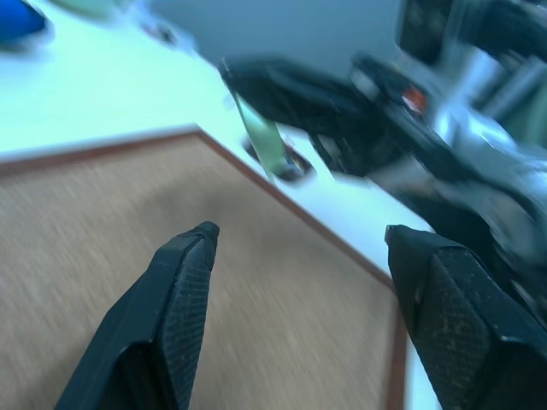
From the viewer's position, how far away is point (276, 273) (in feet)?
0.84

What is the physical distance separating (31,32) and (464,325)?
0.42 m

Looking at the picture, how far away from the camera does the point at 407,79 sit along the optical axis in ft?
0.59

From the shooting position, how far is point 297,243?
30.9 centimetres

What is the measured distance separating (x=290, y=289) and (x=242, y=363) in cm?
7.7

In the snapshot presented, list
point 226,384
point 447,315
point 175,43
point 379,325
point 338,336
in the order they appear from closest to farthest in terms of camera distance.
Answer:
point 447,315 → point 226,384 → point 338,336 → point 379,325 → point 175,43

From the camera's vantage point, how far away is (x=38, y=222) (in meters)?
0.19

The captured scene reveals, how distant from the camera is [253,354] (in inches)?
7.51

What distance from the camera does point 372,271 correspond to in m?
0.34

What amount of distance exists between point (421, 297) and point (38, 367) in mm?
149

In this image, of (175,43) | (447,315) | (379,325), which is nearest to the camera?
(447,315)

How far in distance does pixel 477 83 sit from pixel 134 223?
0.23m

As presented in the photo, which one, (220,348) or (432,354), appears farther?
(220,348)

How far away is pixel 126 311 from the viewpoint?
6.3cm

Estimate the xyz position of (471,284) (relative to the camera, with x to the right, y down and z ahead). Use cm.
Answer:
(3.9, 1.5, 6.5)

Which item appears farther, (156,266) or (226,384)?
(226,384)

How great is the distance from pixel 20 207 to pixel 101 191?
2.00 inches

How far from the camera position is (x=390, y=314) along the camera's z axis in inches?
11.55

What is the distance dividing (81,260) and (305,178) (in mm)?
338

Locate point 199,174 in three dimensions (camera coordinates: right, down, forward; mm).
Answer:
(-69, -30, 318)

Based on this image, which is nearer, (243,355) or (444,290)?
(444,290)

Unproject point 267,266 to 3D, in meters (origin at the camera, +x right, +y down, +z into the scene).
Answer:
(-0.004, 0.046, 0.259)

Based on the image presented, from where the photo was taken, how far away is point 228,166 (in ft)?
1.18
